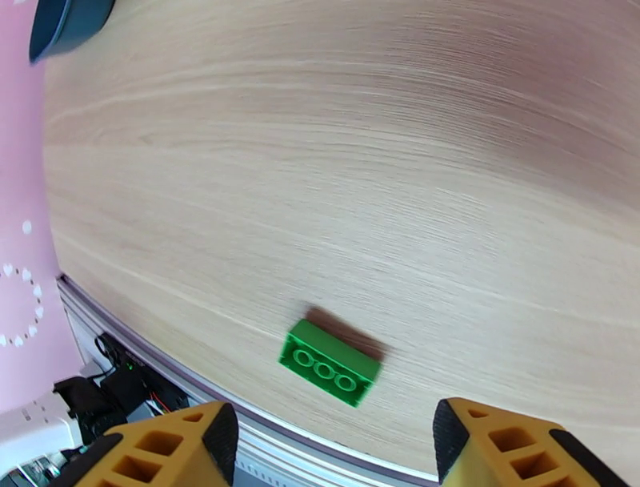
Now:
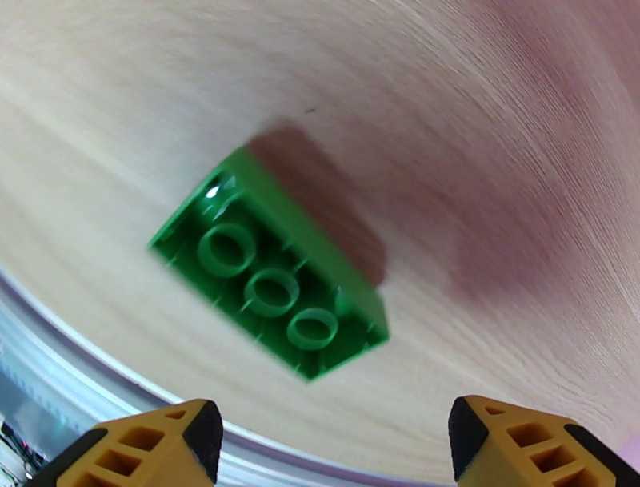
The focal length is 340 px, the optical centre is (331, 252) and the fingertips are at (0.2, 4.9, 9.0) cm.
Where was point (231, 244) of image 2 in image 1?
[304, 355]
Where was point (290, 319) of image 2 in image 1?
[335, 379]
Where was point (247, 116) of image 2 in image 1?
[301, 305]
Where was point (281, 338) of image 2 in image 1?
[337, 388]
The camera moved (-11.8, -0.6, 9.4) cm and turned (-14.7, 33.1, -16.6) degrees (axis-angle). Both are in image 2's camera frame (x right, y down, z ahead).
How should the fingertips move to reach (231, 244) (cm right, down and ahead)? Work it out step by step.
In image 1: (304, 355)
Lens distortion: small
With the camera's turn undone = (304, 355) rotated by (14.7, -33.1, 16.6) degrees = (53, 231)
Parallax in x = 53 − 231 = -178 px
Pixels from centre = 53 − 331 = -278 px
Depth = (focal length × move right − pixels from centre × move ahead) / parallax = (340 × (-11.8) − (-278) × 9.4) / (-178) = (-4012 − (-2613.2)) / (-178) = -1398.8 / (-178) = 7.9 cm
Right of the camera = (x − centre x) × depth / focal length = (231 − 331) × 7.9 / 340 = -2.3 cm
Down from the camera = (y − centre y) × depth / focal length = (244 − 252) × 7.9 / 340 = -0.2 cm
Offset = (right, down, depth) − fingertips = (-2.3, -0.2, 7.9) − (0.2, 4.9, 9.0) = (-2.5, -5.1, -1.1) cm
Is that point where the fingertips would close? no
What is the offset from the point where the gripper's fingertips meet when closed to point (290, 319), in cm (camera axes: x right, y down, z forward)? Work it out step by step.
In image 1: (335, 379)
Lens distortion: small
With the camera's turn undone = (335, 379) rotated by (14.7, -33.1, 16.6) degrees = (92, 265)
Parallax in x = 92 − 290 = -198 px
Pixels from centre = 92 − 331 = -239 px
Depth = (focal length × move right − pixels from centre × move ahead) / parallax = (340 × (-11.8) − (-239) × 9.4) / (-198) = (-4012 − (-2246.6)) / (-198) = -1765.4 / (-198) = 8.9 cm
Right of the camera = (x − centre x) × depth / focal length = (290 − 331) × 8.9 / 340 = -1.1 cm
Down from the camera = (y − centre y) × depth / focal length = (319 − 252) × 8.9 / 340 = 1.8 cm
Offset = (right, down, depth) − fingertips = (-1.1, 1.8, 8.9) − (0.2, 4.9, 9.0) = (-1.3, -3.1, -0.1) cm
Is that point where the fingertips would close? no
